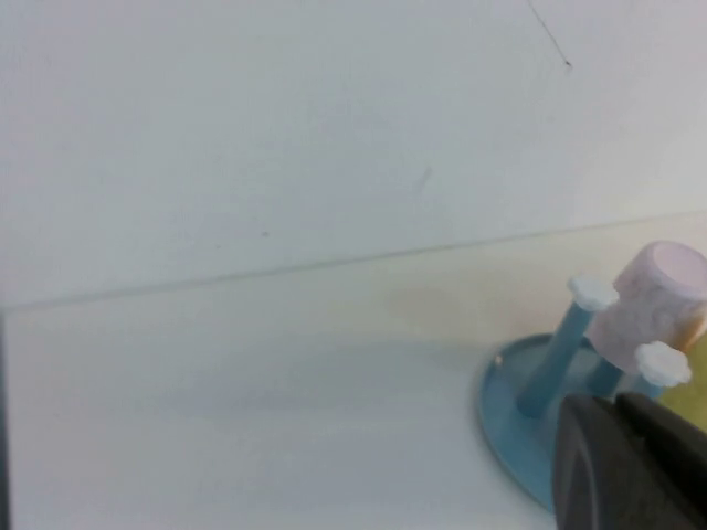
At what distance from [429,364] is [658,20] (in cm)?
35.5

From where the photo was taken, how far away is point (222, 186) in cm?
54.9

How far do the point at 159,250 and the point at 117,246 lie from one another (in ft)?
0.111

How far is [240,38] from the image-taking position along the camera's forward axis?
1.523ft

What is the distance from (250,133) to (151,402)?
0.720ft

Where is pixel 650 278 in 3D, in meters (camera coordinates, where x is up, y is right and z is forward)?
(-0.003, 0.210, 0.471)

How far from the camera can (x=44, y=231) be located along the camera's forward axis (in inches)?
20.77

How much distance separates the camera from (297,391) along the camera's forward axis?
1.733 feet

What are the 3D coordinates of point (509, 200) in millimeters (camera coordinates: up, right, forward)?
(75, 162, 678)

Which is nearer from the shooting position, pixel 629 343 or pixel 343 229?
pixel 629 343

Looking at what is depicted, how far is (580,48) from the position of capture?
569 millimetres

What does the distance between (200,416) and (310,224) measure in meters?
0.203

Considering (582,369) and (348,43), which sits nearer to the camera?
(348,43)

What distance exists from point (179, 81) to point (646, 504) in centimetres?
45.5

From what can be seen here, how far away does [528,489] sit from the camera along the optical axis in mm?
490

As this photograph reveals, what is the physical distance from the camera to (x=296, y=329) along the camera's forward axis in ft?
1.880

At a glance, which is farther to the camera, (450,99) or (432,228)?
(432,228)

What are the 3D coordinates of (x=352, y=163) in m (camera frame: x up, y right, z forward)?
(0.096, 0.003, 0.577)

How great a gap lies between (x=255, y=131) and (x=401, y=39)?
5.18 inches

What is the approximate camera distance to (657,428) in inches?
3.77

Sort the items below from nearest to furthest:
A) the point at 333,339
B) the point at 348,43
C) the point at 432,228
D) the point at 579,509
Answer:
the point at 579,509
the point at 348,43
the point at 333,339
the point at 432,228

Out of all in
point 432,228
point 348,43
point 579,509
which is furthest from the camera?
point 432,228

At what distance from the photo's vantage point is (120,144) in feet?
1.622
